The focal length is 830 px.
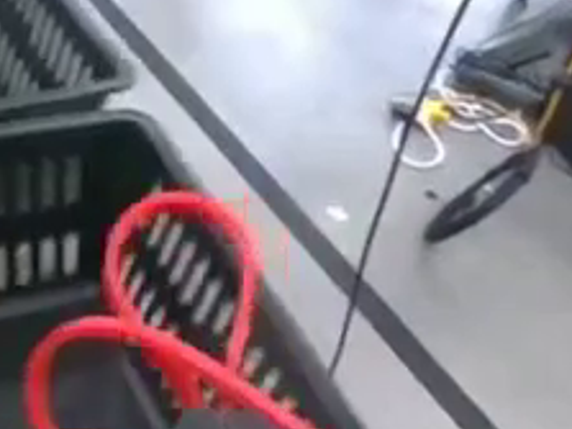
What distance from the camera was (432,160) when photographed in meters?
2.244

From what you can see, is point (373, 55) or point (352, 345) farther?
point (373, 55)

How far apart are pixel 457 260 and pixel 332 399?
183.3 centimetres

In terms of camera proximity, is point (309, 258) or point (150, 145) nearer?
point (150, 145)

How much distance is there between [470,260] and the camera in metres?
1.975

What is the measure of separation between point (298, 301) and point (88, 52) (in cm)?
149.0

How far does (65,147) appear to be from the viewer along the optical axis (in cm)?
20.9

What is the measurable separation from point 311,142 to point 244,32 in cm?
51.5

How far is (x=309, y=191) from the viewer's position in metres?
1.999

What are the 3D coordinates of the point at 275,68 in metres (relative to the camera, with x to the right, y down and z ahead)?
(-0.040, -0.401, 2.387)

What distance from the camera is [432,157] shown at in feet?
7.397

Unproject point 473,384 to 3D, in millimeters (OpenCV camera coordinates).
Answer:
(360, 335, 1681)

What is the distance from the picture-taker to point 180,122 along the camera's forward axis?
6.805 ft

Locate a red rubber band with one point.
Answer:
[191,268]

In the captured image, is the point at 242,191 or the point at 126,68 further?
the point at 242,191

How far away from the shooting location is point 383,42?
266.7cm

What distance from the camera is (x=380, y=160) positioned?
2.181 metres

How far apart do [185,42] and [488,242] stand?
982 mm
